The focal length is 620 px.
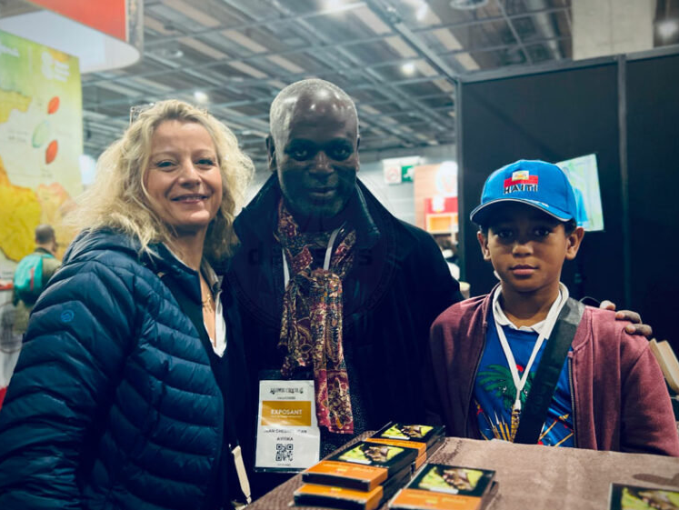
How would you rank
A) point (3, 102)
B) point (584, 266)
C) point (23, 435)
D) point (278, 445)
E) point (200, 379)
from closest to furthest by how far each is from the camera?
point (23, 435)
point (200, 379)
point (278, 445)
point (584, 266)
point (3, 102)

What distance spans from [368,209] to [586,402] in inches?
34.4

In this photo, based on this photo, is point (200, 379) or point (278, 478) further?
point (278, 478)

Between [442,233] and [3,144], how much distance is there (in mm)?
8488

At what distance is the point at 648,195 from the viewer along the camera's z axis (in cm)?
297

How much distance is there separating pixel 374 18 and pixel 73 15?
4965 millimetres

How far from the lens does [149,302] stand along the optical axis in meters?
1.39

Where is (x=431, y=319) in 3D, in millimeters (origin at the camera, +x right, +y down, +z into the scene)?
(290, 205, 2002)

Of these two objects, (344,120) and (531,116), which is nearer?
(344,120)

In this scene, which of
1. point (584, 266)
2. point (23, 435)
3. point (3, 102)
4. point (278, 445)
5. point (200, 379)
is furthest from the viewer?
point (3, 102)

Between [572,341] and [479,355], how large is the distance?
0.23 m

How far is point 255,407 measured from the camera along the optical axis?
1788 millimetres

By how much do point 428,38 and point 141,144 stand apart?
878 centimetres

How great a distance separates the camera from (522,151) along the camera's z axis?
127 inches

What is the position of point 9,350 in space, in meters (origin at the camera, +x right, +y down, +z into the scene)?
(-2.73, 0.79, 5.05)

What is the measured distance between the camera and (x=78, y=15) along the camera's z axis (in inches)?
189

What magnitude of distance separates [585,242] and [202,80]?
9.98 metres

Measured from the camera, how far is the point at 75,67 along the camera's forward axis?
21.1 feet

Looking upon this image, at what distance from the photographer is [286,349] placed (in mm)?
1838

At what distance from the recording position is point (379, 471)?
3.07ft

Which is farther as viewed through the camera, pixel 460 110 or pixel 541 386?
pixel 460 110

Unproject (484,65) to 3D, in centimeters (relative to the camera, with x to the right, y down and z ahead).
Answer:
(250, -330, 1093)

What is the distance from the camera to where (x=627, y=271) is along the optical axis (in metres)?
3.01
